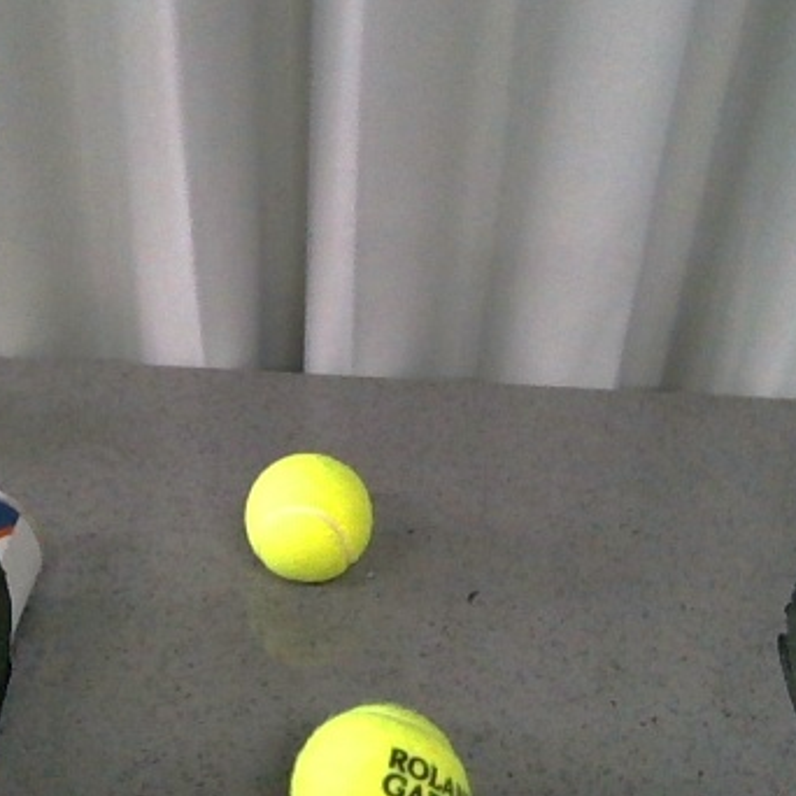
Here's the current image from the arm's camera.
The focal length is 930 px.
Right or left: which way to slide the gripper toward the yellow-green ball seen at (380, 787)? -> Right
By how much should the gripper move forward to bring its tips level with the yellow-green ball seen at (380, 787) in centimeters? -> 13.4 centimeters
What vertical offset, in the gripper frame, lies between the yellow-green ball seen at (380, 787) and the gripper's approach axis in centimeters? -> 21.7 centimeters down
